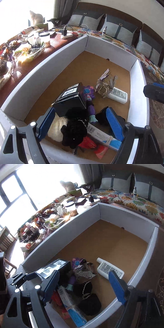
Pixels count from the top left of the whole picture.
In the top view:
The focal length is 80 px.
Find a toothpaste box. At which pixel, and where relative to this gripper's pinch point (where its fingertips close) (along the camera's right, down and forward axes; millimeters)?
[102, 137], offset (52, 80, 12)

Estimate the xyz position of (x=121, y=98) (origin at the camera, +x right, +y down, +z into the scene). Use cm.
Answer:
(14.0, 5.7, 24.4)

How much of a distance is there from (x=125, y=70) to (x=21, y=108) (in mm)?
477

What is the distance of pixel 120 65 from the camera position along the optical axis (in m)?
0.394

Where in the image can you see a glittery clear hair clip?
[104, 83]

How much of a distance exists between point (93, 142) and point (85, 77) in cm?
22.2

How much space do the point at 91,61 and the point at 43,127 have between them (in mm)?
351

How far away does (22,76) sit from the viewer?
0.338 m

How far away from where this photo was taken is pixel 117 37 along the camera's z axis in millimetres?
1005

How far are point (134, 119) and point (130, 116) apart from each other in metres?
0.034

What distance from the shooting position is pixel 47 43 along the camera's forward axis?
51.9 centimetres

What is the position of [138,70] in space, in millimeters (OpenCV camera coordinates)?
(251, -58, 276)

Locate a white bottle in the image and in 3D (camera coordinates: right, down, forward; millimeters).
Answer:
(118, 95), at (127, 46, 251)

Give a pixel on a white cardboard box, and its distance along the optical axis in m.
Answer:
[46,68], 0.194 m

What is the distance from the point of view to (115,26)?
0.928 metres

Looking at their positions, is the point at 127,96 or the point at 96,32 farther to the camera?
the point at 96,32

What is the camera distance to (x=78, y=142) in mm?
111

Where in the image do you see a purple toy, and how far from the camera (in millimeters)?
(88, 93), 234 millimeters

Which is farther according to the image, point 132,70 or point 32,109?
point 132,70

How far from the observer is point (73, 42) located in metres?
0.273

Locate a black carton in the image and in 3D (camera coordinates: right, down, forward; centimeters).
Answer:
(69,99), at (-2.3, 3.3, 14.0)

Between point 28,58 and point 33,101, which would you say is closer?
point 33,101

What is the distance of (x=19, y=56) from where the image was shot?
0.353m
